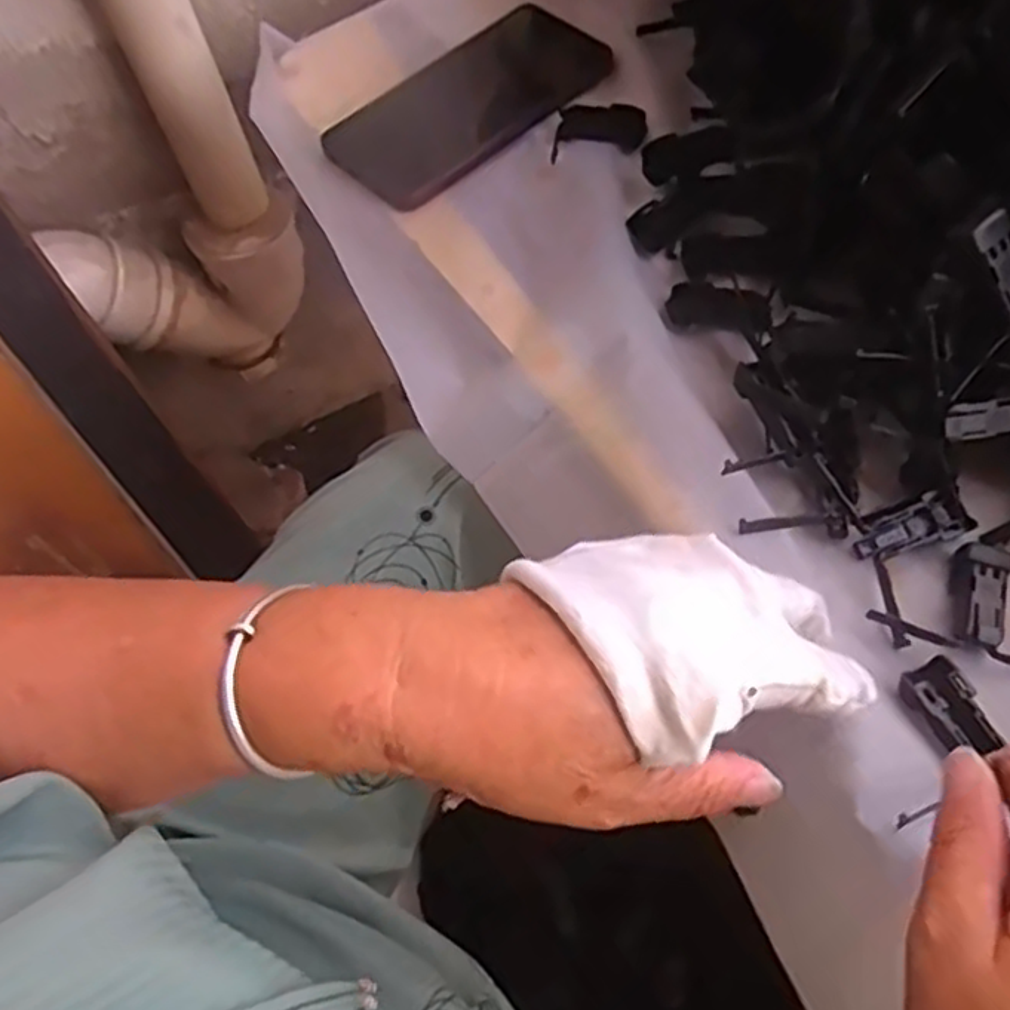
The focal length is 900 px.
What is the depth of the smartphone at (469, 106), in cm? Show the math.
Opposite edges: (354, 181), (583, 31)
Actual span across the line of sight ≈ 15.7 cm
Span in the image = √((583 - 354)² + (181 - 31)²) = 274 px
Distance = focal length × actual span / span in the image = 900 × 15.7 / 274 = 51.6 cm
